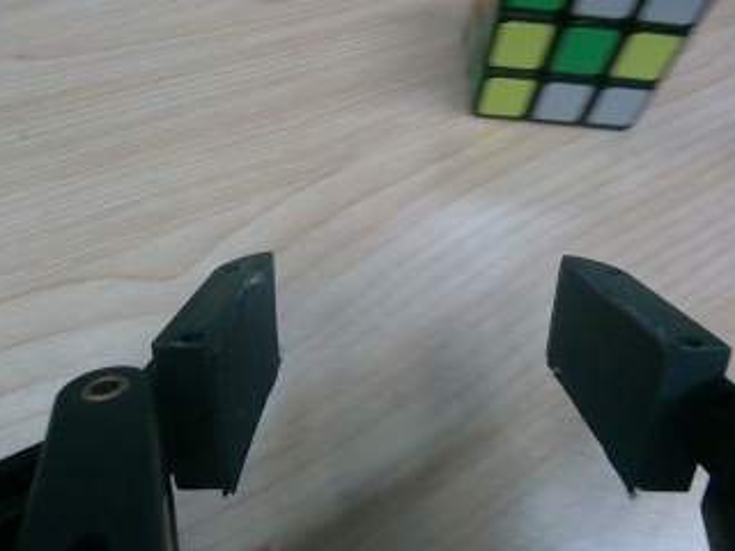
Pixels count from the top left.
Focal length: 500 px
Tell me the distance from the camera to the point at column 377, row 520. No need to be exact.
11 cm from the camera.
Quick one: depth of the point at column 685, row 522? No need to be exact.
About 11 cm.
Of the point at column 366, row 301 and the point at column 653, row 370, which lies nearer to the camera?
It looks like the point at column 653, row 370 is nearer.
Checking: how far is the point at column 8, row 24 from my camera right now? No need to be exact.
Maybe 18 cm.
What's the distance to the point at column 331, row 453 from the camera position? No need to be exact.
That's 11 cm.
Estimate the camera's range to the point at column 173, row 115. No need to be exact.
Around 16 cm.
